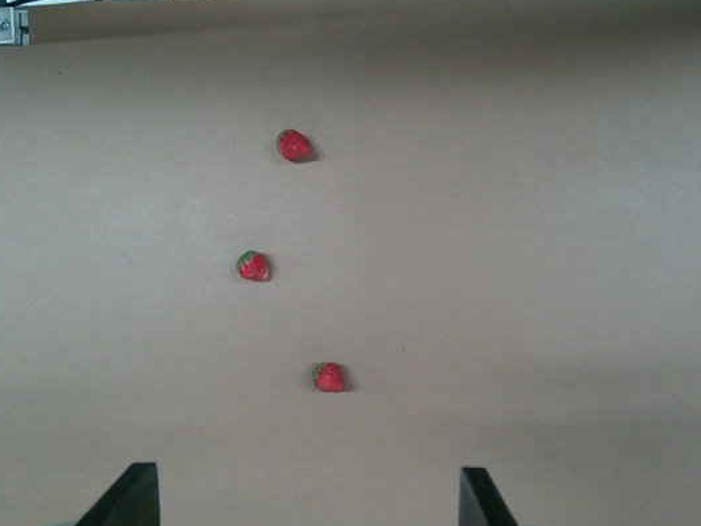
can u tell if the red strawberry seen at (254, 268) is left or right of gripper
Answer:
left
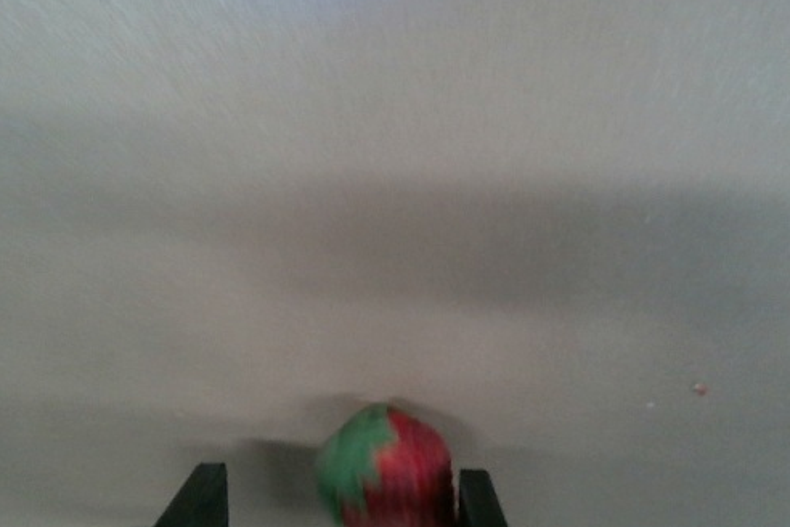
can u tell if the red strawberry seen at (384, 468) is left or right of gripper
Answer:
right
